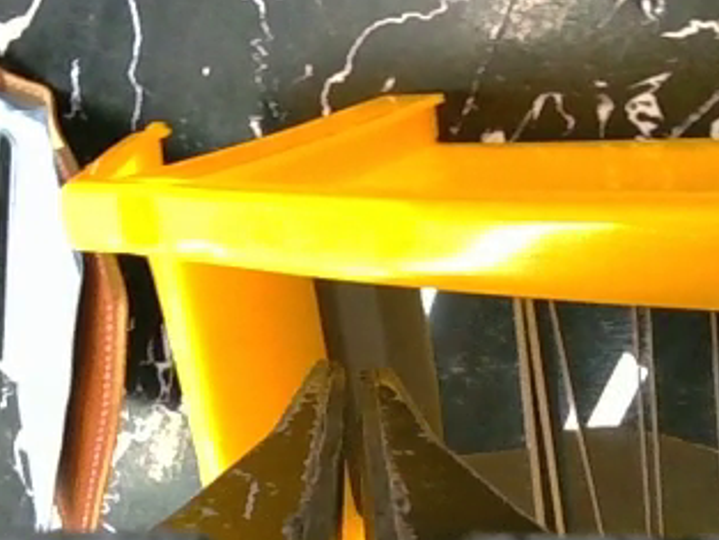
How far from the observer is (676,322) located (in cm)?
16.4

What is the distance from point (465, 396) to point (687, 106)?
3.09 inches

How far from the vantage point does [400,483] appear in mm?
92

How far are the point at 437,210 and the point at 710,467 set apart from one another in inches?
4.07

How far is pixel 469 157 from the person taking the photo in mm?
158

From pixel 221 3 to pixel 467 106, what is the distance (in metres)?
0.06

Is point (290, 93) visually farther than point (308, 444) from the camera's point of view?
Yes

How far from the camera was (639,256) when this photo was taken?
0.09 m

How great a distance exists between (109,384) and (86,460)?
28mm

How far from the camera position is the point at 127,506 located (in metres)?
0.29

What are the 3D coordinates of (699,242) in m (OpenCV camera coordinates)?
(0.032, -0.003, 0.085)

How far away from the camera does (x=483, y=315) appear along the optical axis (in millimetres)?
187

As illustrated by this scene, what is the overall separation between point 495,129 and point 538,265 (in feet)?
0.29

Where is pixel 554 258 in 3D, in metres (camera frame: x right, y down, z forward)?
(0.020, -0.001, 0.092)

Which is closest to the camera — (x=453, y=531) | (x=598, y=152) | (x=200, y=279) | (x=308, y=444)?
(x=453, y=531)

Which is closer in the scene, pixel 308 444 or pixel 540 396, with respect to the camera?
pixel 308 444

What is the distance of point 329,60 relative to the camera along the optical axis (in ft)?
0.63

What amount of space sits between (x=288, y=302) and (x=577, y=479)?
0.08 m

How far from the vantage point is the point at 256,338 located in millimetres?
142

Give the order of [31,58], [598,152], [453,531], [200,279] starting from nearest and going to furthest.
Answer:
1. [453,531]
2. [200,279]
3. [598,152]
4. [31,58]

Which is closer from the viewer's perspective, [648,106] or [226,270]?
[226,270]

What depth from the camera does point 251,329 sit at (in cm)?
14.0

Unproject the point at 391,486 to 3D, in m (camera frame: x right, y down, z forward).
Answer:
(0.003, 0.022, 0.092)
